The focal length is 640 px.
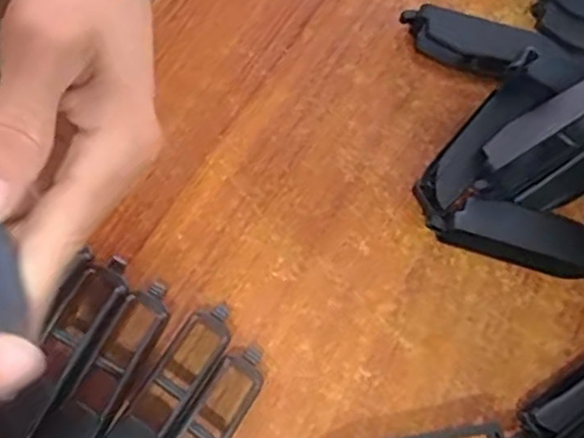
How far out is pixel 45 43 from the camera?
0.16 metres

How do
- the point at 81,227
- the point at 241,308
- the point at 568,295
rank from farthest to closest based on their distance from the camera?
1. the point at 568,295
2. the point at 241,308
3. the point at 81,227

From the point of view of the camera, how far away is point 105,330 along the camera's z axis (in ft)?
0.74

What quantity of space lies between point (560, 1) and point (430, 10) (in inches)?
2.34

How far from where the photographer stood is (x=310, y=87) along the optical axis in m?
0.28

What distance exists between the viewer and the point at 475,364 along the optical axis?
0.26 meters

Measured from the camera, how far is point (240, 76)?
0.28 m

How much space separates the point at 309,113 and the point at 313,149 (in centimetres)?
1.7

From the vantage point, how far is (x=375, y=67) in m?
0.29

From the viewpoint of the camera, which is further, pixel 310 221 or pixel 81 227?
pixel 310 221

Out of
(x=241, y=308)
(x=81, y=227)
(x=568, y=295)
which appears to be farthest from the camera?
(x=568, y=295)

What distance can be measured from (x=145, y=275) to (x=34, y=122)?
0.324ft

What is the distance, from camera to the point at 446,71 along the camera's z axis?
0.969 ft

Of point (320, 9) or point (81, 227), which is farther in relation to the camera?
point (320, 9)

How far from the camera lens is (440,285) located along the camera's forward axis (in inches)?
10.53

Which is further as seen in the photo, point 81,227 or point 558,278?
point 558,278

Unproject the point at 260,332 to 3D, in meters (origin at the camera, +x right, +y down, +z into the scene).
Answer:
(-0.013, 0.042, 0.250)

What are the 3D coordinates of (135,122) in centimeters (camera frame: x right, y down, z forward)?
(-4.6, -2.8, 17.9)

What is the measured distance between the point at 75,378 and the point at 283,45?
16.6cm

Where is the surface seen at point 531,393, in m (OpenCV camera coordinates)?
(0.088, 0.064, 0.263)

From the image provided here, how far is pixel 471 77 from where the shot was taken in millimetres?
297

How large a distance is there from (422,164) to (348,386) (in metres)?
0.10

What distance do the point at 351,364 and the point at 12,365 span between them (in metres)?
0.14
